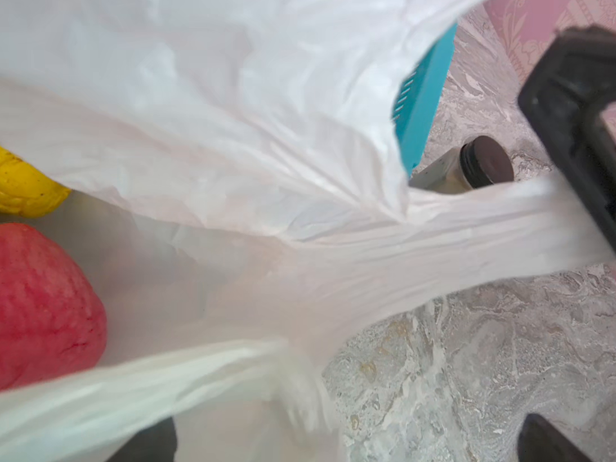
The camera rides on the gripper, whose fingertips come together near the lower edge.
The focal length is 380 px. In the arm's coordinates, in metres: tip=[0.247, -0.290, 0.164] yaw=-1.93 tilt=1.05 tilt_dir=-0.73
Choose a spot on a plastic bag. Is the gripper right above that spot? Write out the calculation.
Plastic bag: at (184, 97)
Going straight down, the gripper lands at: (192, 433)
Gap right in the image ≈ -0.054 m
Gap up in the image ≈ 0.055 m
Image right, in the arm's axes = (cos(yaw), sin(yaw)) = (cos(-1.93), sin(-1.93)) = (-0.352, -0.936)
Image up, in the arm's axes = (-sin(yaw), cos(yaw)) = (0.936, -0.352)
Move = gap right × image right + gap up × image up = -0.054 × (-0.352, -0.936) + 0.055 × (0.936, -0.352) = (0.070, 0.031) m
Goal = tip + move = (0.247, -0.290) + (0.070, 0.031) = (0.317, -0.259) m
Distance to move = √(0.070² + 0.031²) = 0.077 m
Lined up (within 0.02 m)? 0.077 ≥ 0.02, so no
